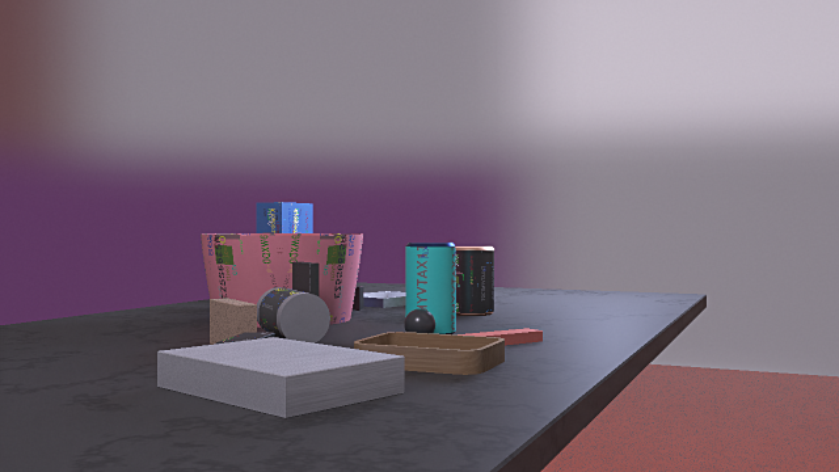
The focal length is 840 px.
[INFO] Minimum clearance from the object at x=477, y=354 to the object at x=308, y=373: 6.9 centimeters
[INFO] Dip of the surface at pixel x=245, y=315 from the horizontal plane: 90 degrees
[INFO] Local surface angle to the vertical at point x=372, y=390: 0 degrees
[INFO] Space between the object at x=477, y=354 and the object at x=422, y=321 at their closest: 8.6 centimeters
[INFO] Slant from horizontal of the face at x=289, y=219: 90 degrees
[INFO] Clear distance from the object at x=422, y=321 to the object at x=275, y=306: 9.6 centimeters
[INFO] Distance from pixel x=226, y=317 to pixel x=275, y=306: 7.3 centimeters
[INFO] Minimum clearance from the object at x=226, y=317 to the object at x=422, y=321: 19.4 centimeters
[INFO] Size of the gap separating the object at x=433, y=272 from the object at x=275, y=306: 11.9 centimeters
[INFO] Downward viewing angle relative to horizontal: 1 degree
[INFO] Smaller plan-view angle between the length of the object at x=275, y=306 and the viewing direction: 26 degrees
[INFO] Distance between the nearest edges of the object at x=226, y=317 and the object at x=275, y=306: 3.9 centimeters
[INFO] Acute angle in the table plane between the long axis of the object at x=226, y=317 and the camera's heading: 32 degrees
